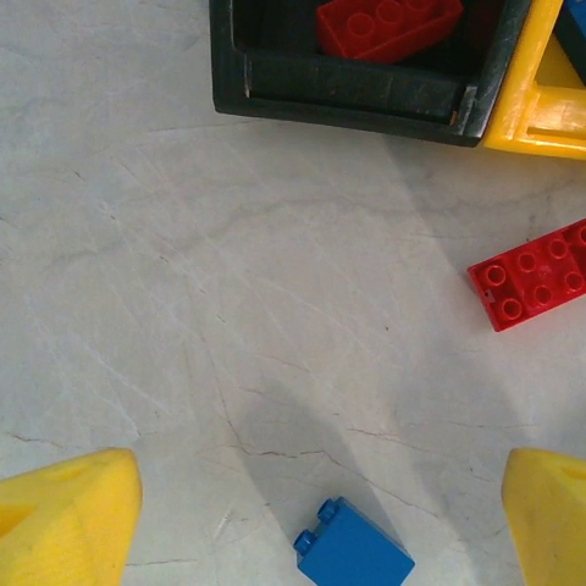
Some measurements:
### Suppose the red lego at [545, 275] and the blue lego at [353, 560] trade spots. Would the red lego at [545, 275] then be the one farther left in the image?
Yes.

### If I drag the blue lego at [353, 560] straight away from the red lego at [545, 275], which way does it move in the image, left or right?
Left.

